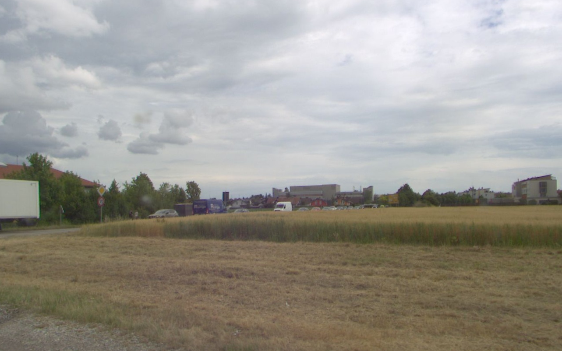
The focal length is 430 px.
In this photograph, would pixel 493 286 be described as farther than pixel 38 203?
No

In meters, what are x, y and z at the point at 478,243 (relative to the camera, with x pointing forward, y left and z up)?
(17.13, -7.58, -2.53)

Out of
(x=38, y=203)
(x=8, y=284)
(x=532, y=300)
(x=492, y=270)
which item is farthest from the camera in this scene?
(x=38, y=203)

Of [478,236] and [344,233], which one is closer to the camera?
[478,236]

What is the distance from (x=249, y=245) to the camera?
16981 millimetres

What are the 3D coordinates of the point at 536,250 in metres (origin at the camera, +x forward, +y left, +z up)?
(15.69, -8.89, -2.54)

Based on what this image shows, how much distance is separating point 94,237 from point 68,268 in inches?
411

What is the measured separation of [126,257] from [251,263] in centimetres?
481

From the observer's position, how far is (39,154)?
4753 centimetres

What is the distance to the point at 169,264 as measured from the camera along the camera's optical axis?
11812 millimetres

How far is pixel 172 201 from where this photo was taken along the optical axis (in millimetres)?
70387

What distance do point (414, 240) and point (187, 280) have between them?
11.9m

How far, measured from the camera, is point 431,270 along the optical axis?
1114 centimetres

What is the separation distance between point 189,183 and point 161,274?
69621 millimetres

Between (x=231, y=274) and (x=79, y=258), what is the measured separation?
5690 mm

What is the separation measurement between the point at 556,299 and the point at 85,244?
16.6 m

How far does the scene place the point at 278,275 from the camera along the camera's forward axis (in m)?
10.2

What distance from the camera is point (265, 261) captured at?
12891mm

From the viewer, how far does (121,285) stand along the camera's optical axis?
8.57m

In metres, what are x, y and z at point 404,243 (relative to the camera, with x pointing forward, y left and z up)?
(18.32, -5.13, -2.75)

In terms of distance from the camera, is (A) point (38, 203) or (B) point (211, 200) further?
(B) point (211, 200)

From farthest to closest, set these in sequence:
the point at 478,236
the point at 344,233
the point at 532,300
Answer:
the point at 344,233, the point at 478,236, the point at 532,300

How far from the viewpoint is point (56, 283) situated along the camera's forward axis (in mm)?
8757
